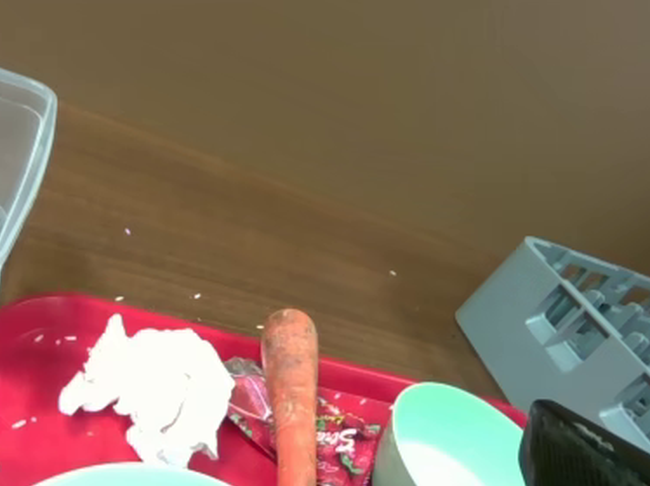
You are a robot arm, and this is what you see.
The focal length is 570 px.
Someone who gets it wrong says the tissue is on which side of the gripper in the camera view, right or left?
Right
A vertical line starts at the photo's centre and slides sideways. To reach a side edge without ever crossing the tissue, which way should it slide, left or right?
Right
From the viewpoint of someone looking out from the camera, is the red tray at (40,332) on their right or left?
Left
